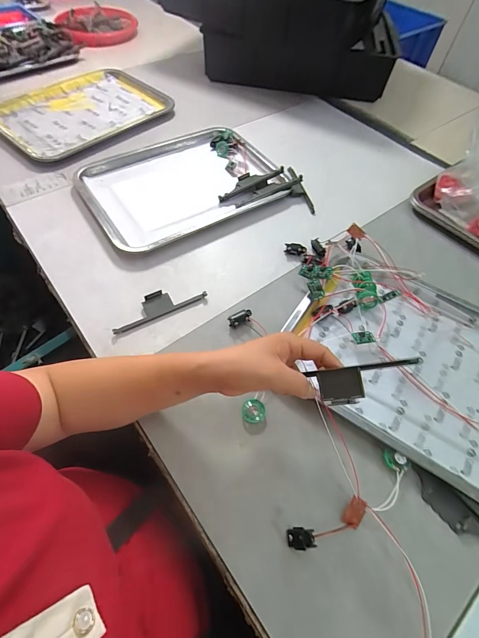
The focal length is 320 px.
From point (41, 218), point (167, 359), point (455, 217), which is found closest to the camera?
point (167, 359)

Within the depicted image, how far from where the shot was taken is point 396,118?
0.851 m

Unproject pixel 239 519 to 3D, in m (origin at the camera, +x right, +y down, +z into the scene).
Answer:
(0.000, 0.208, 0.326)

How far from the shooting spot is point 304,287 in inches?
19.48

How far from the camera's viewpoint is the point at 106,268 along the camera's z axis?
48.9cm

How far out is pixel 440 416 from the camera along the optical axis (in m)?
0.390

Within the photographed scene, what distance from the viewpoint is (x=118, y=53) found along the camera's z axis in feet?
2.905

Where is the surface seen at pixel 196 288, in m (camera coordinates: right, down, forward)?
(-0.065, -0.046, 0.476)

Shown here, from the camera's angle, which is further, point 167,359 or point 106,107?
point 106,107

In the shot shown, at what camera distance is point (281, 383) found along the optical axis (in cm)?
27.8

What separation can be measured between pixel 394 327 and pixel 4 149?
81.5 centimetres

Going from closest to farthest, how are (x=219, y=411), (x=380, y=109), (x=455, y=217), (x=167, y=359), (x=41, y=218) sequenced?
(x=167, y=359)
(x=219, y=411)
(x=41, y=218)
(x=455, y=217)
(x=380, y=109)

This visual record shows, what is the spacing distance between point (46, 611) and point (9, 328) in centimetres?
67.3

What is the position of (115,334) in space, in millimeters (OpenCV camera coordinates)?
(-167, 21, 425)

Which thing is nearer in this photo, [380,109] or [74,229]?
[74,229]

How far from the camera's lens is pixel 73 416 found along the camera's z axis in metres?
0.339

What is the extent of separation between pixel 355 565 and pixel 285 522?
7.5 cm

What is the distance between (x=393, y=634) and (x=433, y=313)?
15.05 inches

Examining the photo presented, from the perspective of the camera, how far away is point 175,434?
1.201ft

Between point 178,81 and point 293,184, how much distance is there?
19.09 inches

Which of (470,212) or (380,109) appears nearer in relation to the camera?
(470,212)

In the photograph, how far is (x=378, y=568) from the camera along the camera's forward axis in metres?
0.306

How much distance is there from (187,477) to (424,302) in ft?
1.365
